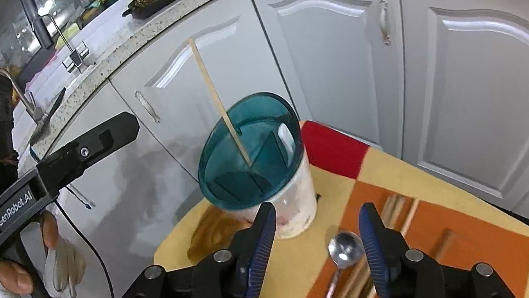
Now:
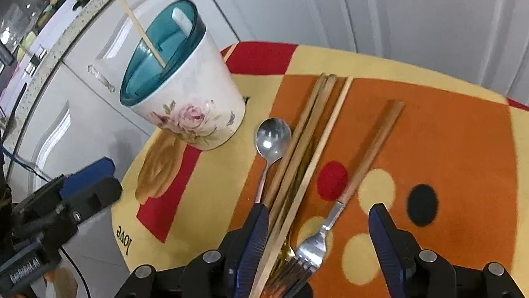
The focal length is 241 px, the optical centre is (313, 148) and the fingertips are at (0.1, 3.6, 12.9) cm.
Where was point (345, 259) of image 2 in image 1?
out of view
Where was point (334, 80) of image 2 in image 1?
[403, 201]
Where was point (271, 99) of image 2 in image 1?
[343, 204]
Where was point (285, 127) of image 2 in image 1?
[361, 244]
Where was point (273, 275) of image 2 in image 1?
out of view
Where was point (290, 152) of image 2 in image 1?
[361, 265]
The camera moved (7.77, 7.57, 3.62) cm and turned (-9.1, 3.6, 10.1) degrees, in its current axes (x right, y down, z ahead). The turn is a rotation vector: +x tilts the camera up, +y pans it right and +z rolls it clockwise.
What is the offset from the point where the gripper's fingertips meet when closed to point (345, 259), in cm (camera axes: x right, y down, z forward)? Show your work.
Same point in image 1: out of view, so can't triangulate
Depth ≈ 17.3 cm
Right of the camera ≈ 2.5 cm
Down from the camera ≈ 8.6 cm
Offset = (right, down, depth) - fingertips = (2.5, 8.6, 17.3) - (0.1, 3.6, 12.9) = (2.4, 5.0, 4.4) cm
If I closed now, would that point be between the fingertips? no
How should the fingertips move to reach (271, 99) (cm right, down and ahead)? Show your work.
Same point in image 1: (343, 204)
Lens distortion: small
Without the rotation = (343, 204) rotated by (9.1, -3.6, -10.1) degrees = (333, 160)
Shift in x = 333 - 271 = 62 px
Pixels from centre = 333 - 313 = 20 px
Depth = (focal length * move right - pixels from centre * move ahead) / shift = (241 * 7.77 - 20 * 3.62) / 62 = (1872.57 - 72.4) / 62 = 1800.17 / 62 = 29.0 cm
Right of the camera ≈ -5.2 cm
Down from the camera ≈ -6.1 cm
Offset = (right, down, depth) - fingertips = (-5.2, -6.1, 29.0) - (0.1, 3.6, 12.9) = (-5.3, -9.7, 16.1) cm
If I closed now, would that point be between the fingertips? no
